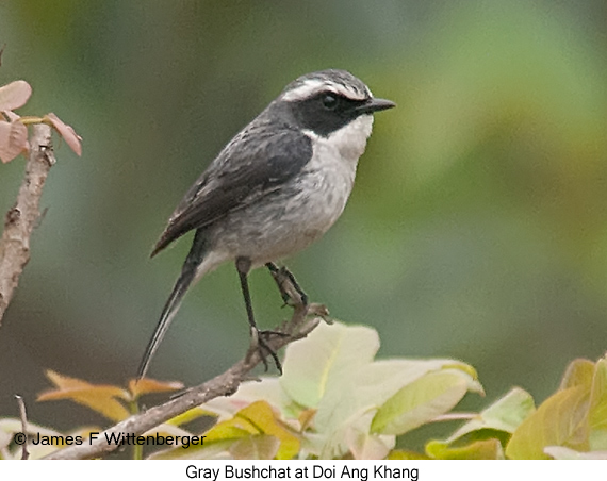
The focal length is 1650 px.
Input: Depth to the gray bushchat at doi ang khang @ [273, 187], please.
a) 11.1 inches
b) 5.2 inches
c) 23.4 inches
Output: c)
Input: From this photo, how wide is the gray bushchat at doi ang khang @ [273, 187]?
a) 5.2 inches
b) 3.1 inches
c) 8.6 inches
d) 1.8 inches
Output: d)
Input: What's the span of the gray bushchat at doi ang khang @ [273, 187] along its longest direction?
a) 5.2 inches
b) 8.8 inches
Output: a)
